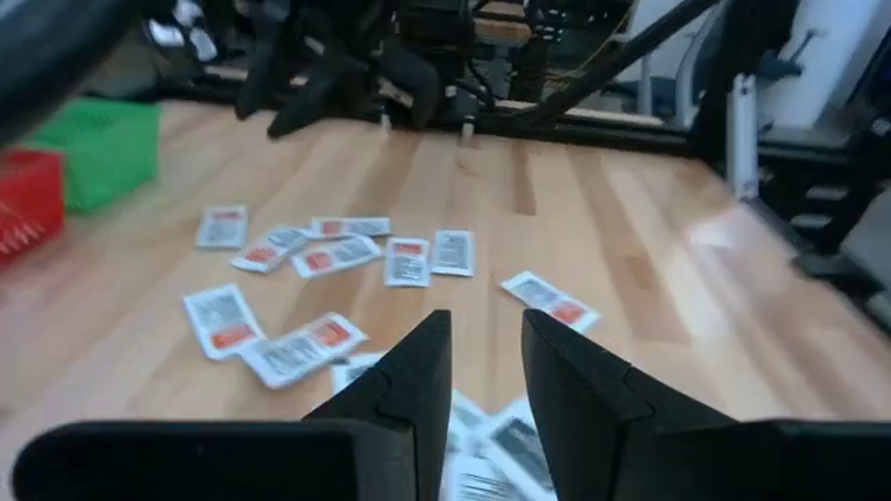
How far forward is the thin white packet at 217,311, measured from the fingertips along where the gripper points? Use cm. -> 15.0 cm
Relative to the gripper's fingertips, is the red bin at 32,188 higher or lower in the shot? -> higher
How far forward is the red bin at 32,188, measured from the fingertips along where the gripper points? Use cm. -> 19.3 cm
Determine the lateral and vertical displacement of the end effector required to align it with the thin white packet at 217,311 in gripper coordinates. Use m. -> left: 0.152 m, down: 0.071 m
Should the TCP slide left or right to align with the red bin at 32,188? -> left
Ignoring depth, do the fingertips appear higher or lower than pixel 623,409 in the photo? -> higher
